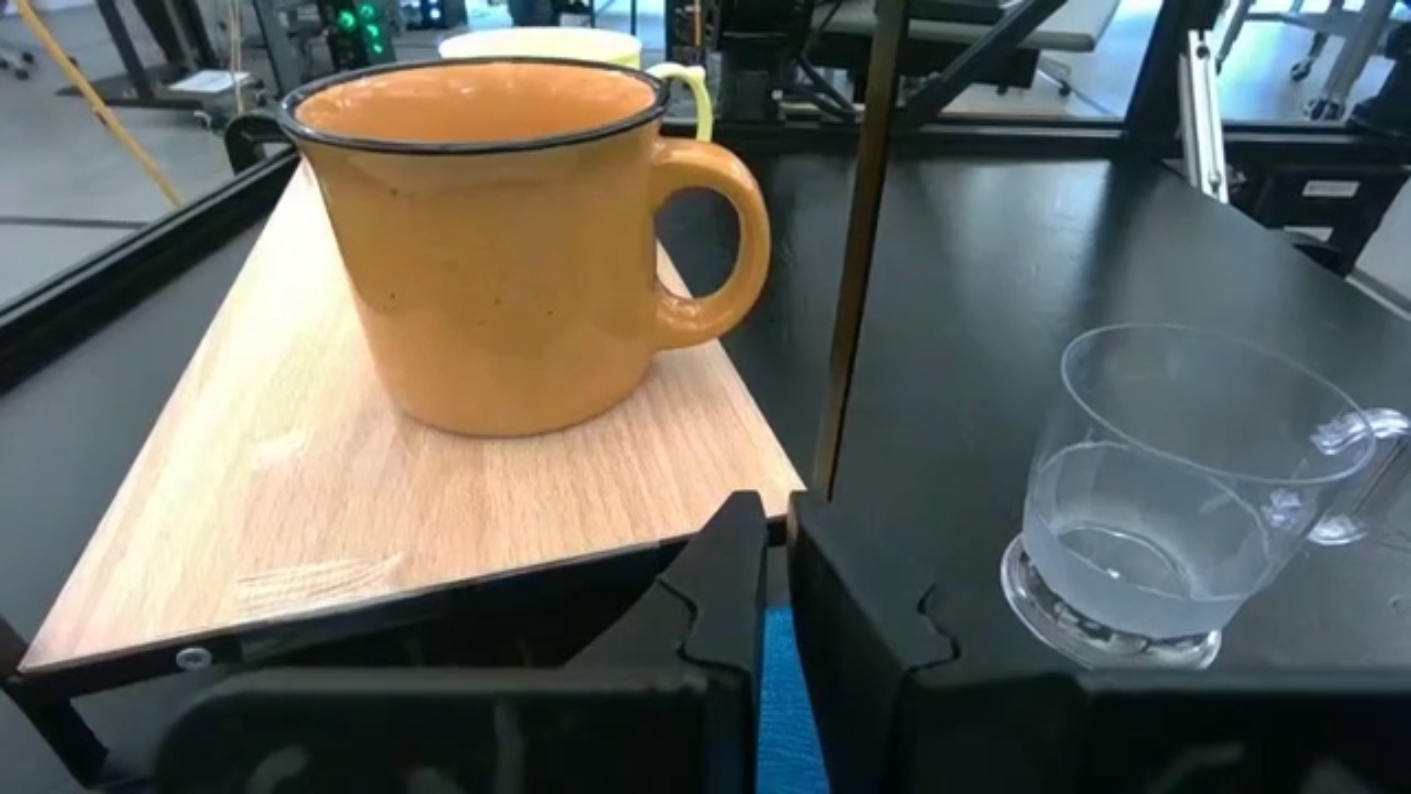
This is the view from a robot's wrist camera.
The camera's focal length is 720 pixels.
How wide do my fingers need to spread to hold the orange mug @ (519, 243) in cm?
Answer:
11.9
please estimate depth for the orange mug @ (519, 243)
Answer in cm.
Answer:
19.3
